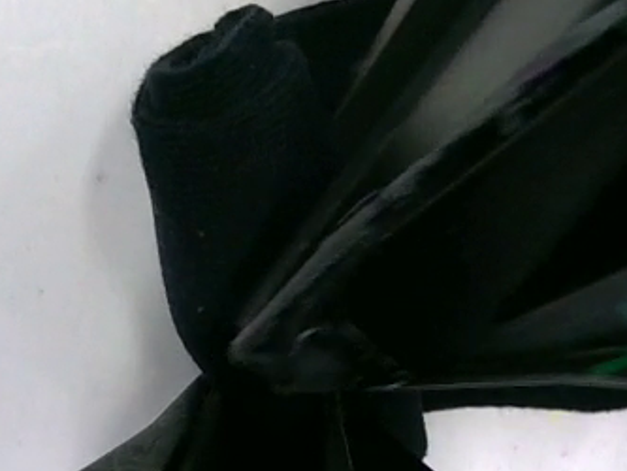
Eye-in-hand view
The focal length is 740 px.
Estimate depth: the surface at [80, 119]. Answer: 5.4 inches or so.
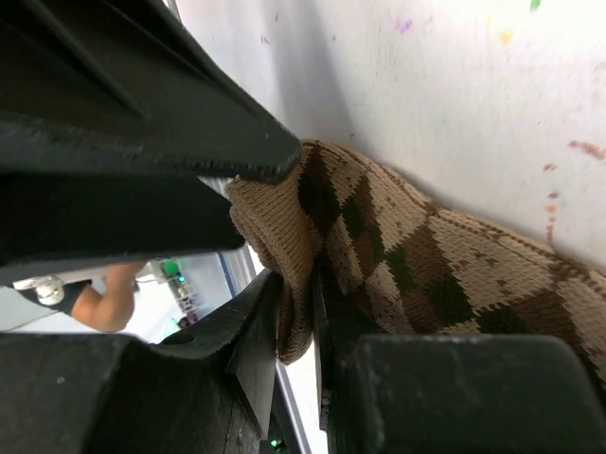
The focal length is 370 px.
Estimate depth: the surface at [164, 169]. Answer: 3.1 inches or so.
